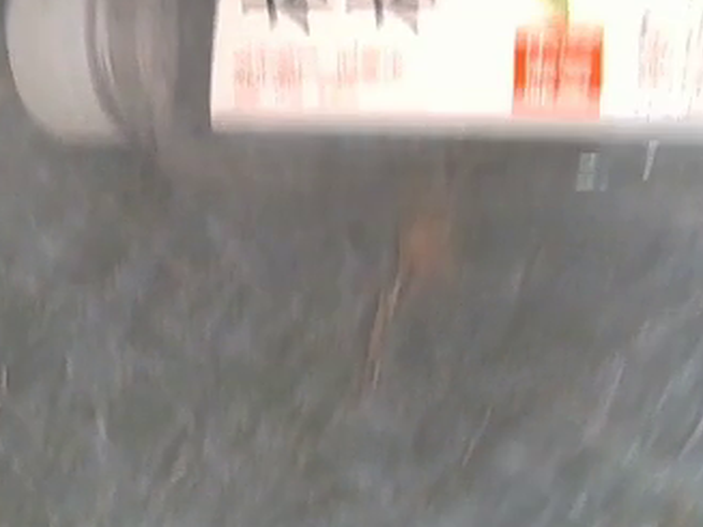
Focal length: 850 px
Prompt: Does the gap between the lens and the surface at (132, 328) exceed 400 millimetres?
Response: no

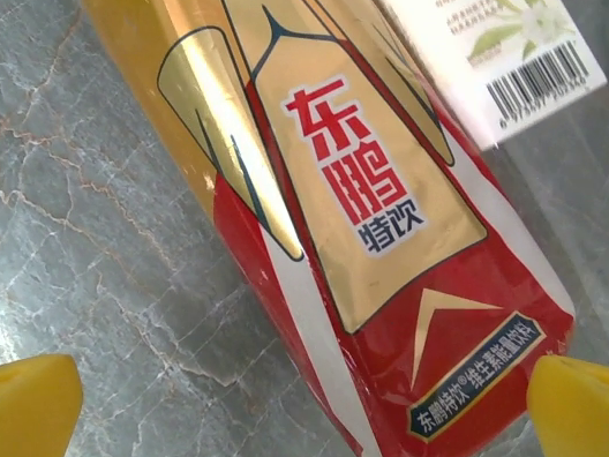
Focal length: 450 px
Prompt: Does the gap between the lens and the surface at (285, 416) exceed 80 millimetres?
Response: yes

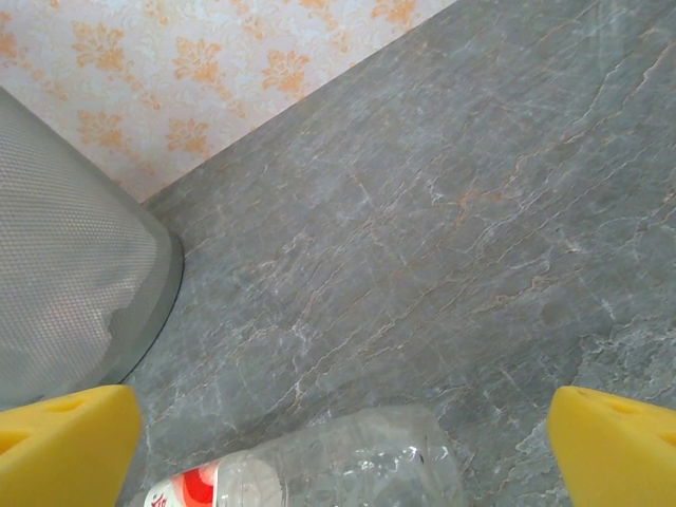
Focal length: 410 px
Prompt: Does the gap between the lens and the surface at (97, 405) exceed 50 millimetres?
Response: yes

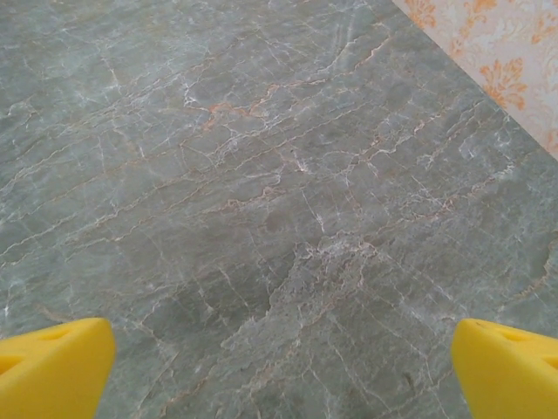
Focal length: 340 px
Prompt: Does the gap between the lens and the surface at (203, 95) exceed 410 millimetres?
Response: no

